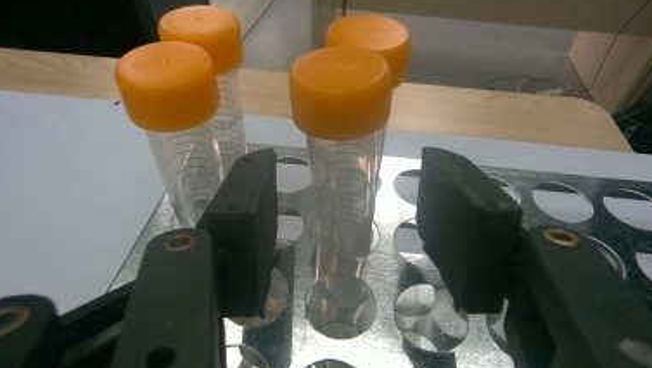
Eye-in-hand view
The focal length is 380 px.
Straight-line distance, pixel <443, 168> to pixel <4, 101>?
1. 64 centimetres
2. 35 centimetres
-> 2. 35 centimetres
Tell me the distance from the viewpoint to pixel <47, 126>.
1. 11 centimetres
2. 27 centimetres
3. 18 centimetres
-> 2. 27 centimetres
Seen from the camera, which is farther off, pixel <364, 59> or pixel <613, 173>?
1. pixel <364, 59>
2. pixel <613, 173>
-> 2. pixel <613, 173>
